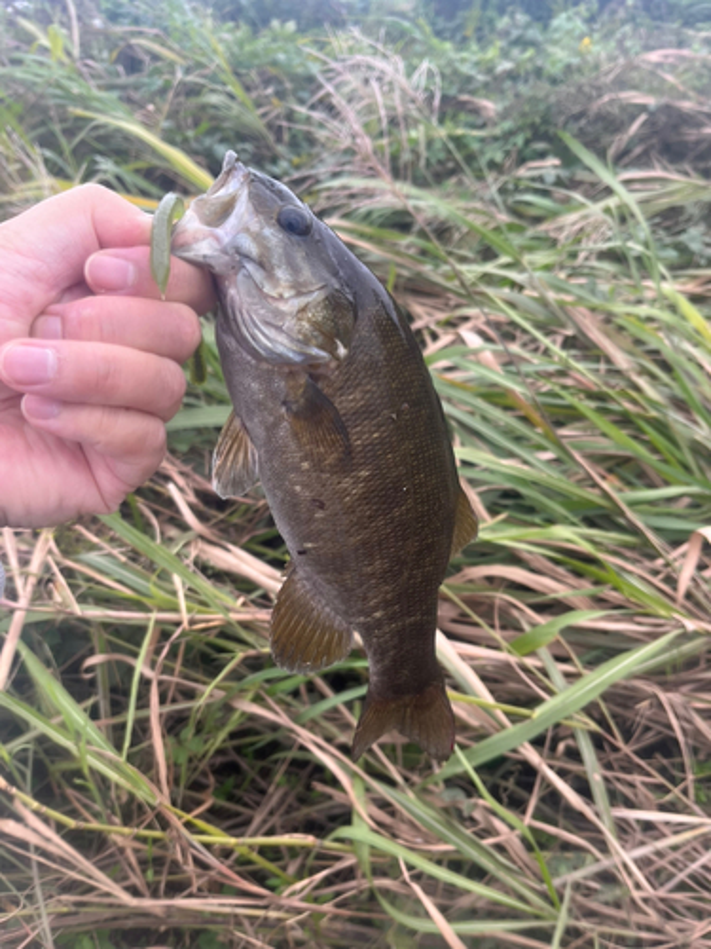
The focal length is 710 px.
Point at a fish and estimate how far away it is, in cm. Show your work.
Pixel: (336, 448)
Edge pixels: (234, 152), (433, 756)
Size in the image = sqrt((433 - 234)**2 + (756 - 152)**2) = 636 px
True size ~ 24.0 cm
Distance = focal length * true size / size in the image = 710 * 24.0 / 636 = 26.8 cm
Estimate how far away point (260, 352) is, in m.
0.263
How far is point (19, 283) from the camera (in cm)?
26.4
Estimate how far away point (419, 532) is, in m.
0.278
